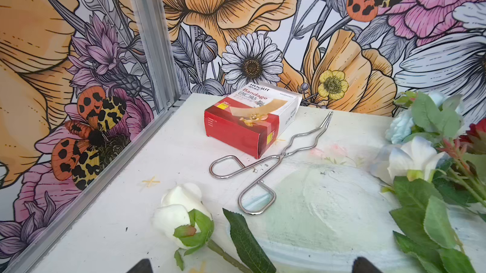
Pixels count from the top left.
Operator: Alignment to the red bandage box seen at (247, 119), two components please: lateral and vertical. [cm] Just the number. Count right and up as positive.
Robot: (-1.0, +0.1)
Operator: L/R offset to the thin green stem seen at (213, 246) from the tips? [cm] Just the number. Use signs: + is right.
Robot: -4.2
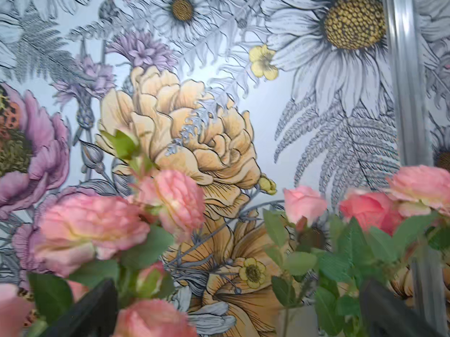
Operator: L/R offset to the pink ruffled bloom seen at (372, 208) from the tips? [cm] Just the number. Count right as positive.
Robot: +15.9
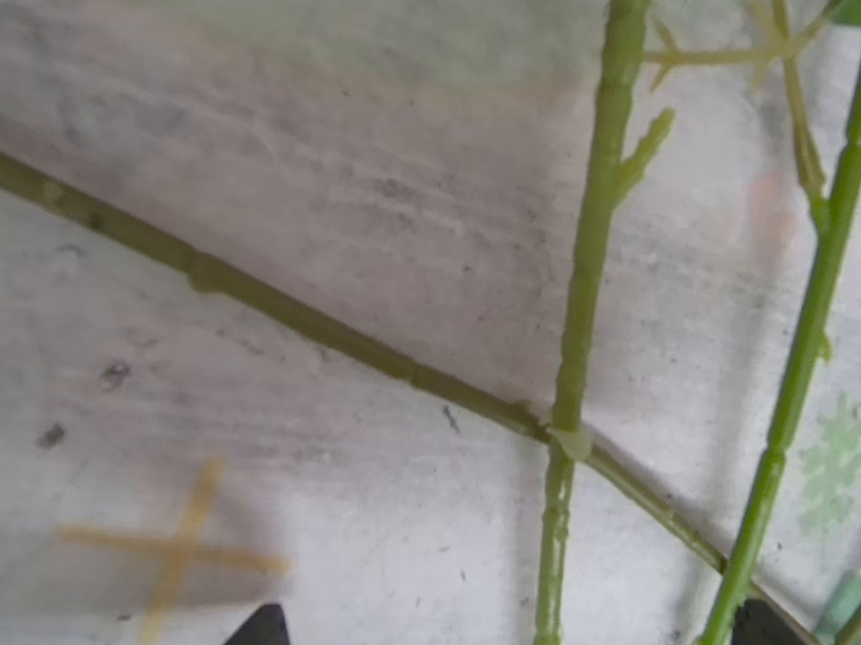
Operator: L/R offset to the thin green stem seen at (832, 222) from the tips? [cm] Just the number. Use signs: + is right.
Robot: +5.6
